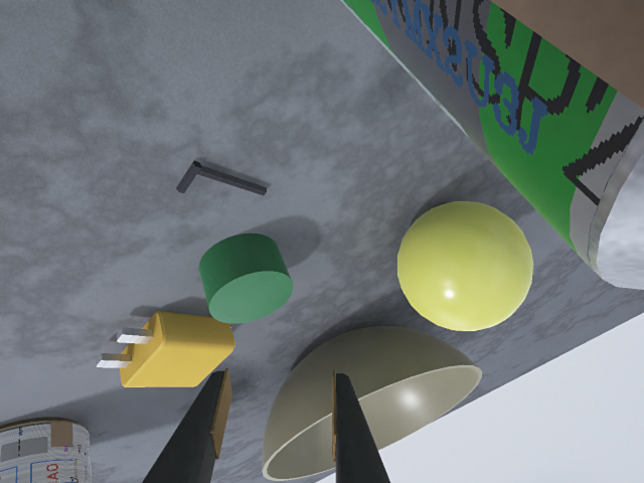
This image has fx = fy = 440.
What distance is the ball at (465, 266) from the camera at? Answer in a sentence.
From the viewpoint of this photo, the ball at (465, 266) is 7.8 inches away.
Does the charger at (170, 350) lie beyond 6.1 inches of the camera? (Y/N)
Y.
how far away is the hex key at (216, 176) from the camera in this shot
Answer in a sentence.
Judging by eye, the hex key at (216, 176) is 6.5 inches from the camera.
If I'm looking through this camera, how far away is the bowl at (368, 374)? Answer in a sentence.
In this image, the depth of the bowl at (368, 374) is roughly 10.1 inches.
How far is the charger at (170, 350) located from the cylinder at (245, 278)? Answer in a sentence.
The Euclidean distance from the charger at (170, 350) to the cylinder at (245, 278) measures 2.3 inches.
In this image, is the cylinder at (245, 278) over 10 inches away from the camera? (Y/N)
N.
